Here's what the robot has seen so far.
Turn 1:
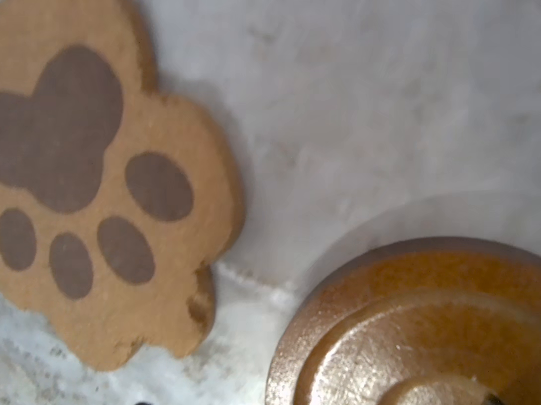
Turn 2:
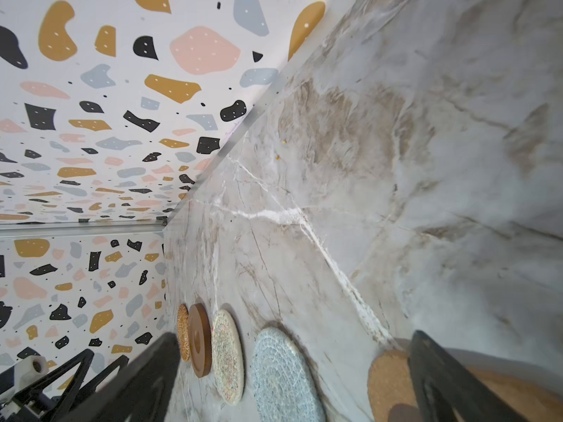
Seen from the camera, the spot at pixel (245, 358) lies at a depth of 28.1 centimetres.
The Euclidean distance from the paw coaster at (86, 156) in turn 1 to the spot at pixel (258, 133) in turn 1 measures 5.9 centimetres.
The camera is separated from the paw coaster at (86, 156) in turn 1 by 12.1 centimetres.
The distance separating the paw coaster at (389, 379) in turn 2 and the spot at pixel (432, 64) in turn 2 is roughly 15.3 centimetres.
